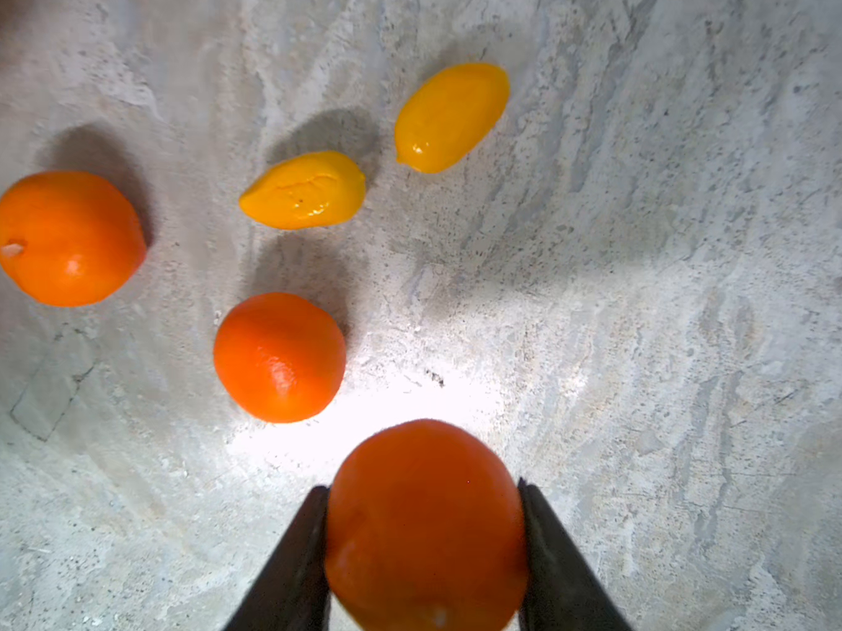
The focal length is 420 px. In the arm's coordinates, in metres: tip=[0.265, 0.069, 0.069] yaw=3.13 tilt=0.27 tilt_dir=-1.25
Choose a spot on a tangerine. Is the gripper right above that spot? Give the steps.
Tangerine: at (425, 563)
Going straight down, the gripper lands at: (418, 509)
Offset right in the picture ≈ 0.003 m
Offset up in the picture ≈ 0.009 m, after correcting for the viewing angle (in raw pixels, the point is below the landing spot)
Picture right, in the arm's axes = (cos(yaw), sin(yaw)) = (cos(3.13), sin(3.13)) = (-1.000, 0.012)
Picture up, in the arm's axes = (-sin(yaw), cos(yaw)) = (-0.012, -1.000)
Move = offset right × picture right + offset up × picture up = 0.003 × (-1.000, 0.012) + 0.009 × (-0.012, -1.000) = (-0.003, -0.009) m
Target = tip + move = (0.265, 0.069) + (-0.003, -0.009) = (0.262, 0.060) m
Length of the move = √((-0.003)² + (-0.009)²) = 0.009 m
Lined up (within 0.02 m)? 0.009 < 0.02, so yes
